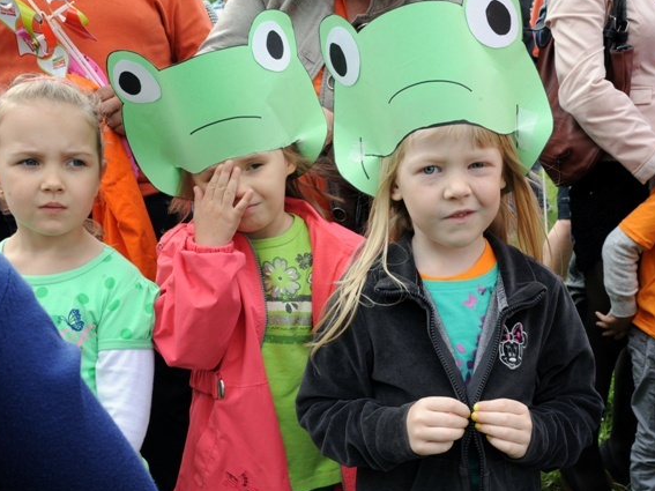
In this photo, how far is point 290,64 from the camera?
7.10ft

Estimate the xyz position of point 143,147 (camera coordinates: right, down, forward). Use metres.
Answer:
(-0.47, -0.25, 2.21)

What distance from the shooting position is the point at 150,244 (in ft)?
8.37

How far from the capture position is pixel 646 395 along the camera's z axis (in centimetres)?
287

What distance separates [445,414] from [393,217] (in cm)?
57

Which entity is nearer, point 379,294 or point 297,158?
point 379,294

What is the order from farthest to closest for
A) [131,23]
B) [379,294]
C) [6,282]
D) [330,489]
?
[131,23] → [330,489] → [379,294] → [6,282]

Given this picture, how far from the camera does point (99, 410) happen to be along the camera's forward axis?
94 centimetres

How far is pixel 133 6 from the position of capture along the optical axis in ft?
8.69

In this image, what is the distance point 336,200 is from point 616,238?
97 centimetres

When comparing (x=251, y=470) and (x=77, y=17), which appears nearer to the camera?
(x=251, y=470)

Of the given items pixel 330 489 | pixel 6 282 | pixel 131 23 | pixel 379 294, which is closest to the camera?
pixel 6 282

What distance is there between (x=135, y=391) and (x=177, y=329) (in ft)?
0.60

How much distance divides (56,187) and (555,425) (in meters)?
1.28

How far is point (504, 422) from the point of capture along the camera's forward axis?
67.1 inches

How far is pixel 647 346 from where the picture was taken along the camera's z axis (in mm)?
2862

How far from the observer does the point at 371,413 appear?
71.1 inches

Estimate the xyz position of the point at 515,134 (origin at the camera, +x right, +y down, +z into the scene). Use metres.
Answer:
(0.44, -0.26, 1.97)

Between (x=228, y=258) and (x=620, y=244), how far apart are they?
1384 millimetres

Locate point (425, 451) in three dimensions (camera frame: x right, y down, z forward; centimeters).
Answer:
(19, 41, 168)

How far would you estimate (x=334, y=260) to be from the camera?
2184 millimetres

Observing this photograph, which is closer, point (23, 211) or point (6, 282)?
point (6, 282)

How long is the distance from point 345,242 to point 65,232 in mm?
704
